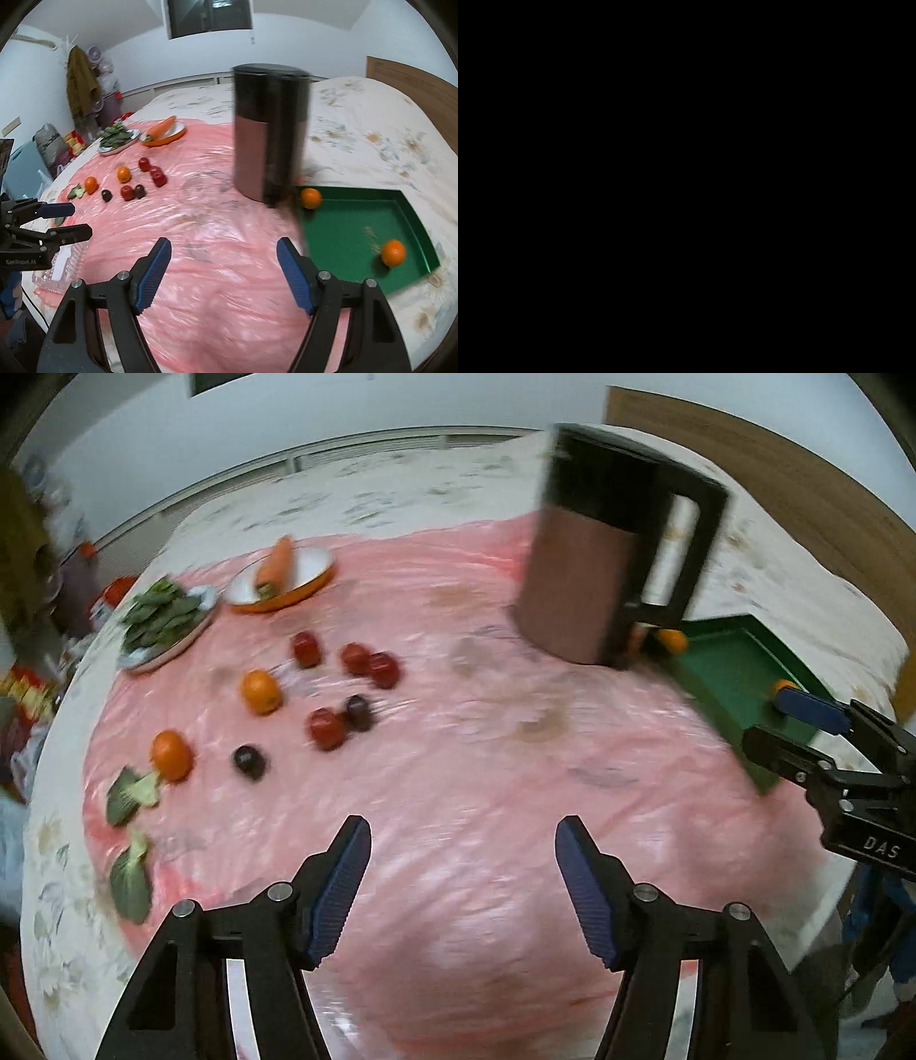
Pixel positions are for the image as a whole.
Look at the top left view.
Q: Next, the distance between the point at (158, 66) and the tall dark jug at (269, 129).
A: The straight-line distance between the point at (158, 66) and the tall dark jug at (269, 129) is 211.2 cm.
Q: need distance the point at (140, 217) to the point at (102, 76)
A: Measured in 3D, the distance from the point at (140, 217) to the point at (102, 76) is 228.3 cm.
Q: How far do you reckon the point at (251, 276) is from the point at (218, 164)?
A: The straight-line distance between the point at (251, 276) and the point at (218, 164) is 27.8 cm.
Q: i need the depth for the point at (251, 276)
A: The point at (251, 276) sits 20.1 cm from the camera.
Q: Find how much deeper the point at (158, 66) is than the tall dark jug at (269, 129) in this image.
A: The point at (158, 66) is farther from the camera than the tall dark jug at (269, 129) by 134.4 cm.
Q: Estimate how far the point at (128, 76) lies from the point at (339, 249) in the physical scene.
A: Taking depth into account, the point at (339, 249) and the point at (128, 76) are 253.2 cm apart.
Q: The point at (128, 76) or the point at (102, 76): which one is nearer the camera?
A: Between the point at (128, 76) and the point at (102, 76), the one that comes first in depth is the point at (102, 76).
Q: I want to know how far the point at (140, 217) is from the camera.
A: The camera depth at the point at (140, 217) is 29.9 cm.
